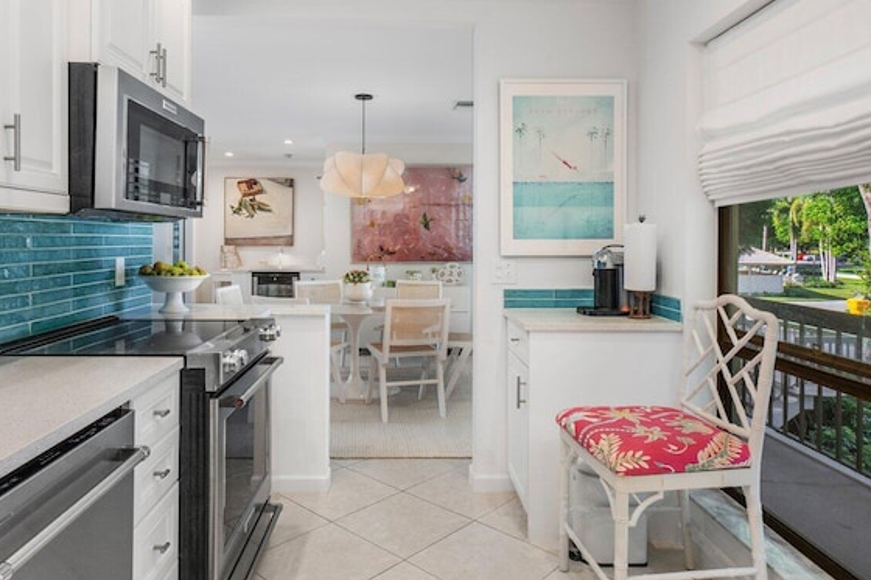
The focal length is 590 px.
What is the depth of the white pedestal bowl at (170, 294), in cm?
251.0
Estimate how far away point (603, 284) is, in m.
2.695
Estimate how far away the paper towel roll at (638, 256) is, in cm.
250.4
